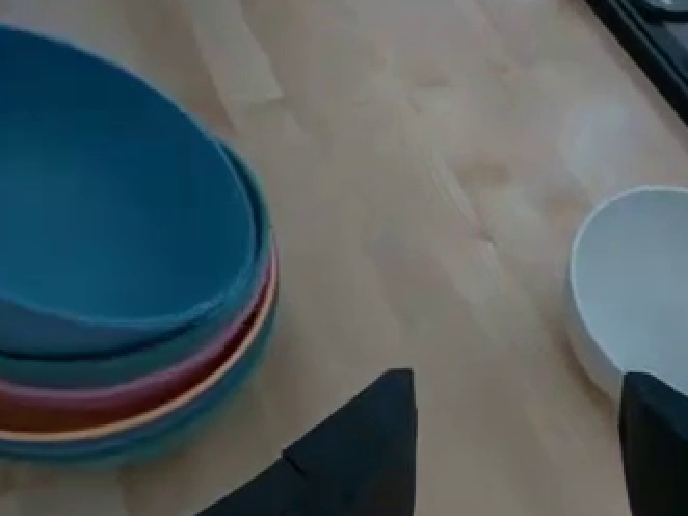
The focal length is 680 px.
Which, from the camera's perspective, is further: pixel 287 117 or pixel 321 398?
pixel 287 117

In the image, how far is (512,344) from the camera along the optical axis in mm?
408

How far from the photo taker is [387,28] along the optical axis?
1.838 feet

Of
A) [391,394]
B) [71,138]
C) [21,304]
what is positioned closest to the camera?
[391,394]

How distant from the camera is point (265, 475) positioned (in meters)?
0.073

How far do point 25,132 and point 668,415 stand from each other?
0.998ft

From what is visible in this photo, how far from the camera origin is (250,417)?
37.6 cm

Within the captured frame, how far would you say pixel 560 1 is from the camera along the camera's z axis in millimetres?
601

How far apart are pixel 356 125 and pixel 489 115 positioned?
0.342ft

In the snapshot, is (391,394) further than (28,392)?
No

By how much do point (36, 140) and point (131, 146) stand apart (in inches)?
1.51

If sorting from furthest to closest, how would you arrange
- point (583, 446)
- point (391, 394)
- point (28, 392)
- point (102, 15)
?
point (102, 15) → point (583, 446) → point (28, 392) → point (391, 394)

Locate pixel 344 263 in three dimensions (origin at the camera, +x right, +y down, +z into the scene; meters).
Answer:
(0.002, 0.004, 0.434)

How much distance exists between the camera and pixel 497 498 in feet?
1.169

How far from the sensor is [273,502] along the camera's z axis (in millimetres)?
67

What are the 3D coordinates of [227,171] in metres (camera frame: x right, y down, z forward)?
(-0.050, -0.038, 0.315)

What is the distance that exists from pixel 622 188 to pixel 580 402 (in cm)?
18.1

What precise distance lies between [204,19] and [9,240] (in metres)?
0.301

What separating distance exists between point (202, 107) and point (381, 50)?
148 millimetres

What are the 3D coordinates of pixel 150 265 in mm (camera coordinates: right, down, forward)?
(-86, 4, 322)

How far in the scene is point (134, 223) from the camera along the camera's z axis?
12.94 inches

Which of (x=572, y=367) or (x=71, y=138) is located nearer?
(x=71, y=138)

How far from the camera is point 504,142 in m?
0.500
